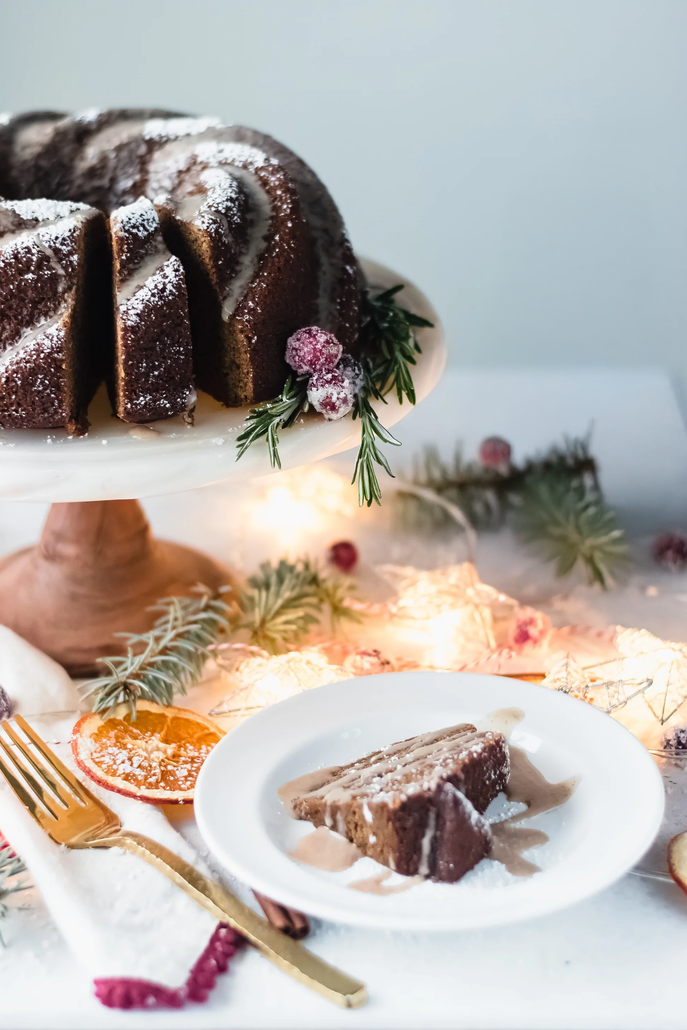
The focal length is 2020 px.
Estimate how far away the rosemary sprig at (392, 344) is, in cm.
74.5
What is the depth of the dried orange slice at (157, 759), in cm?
67.0
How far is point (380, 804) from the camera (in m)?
0.612
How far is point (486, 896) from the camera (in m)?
0.622
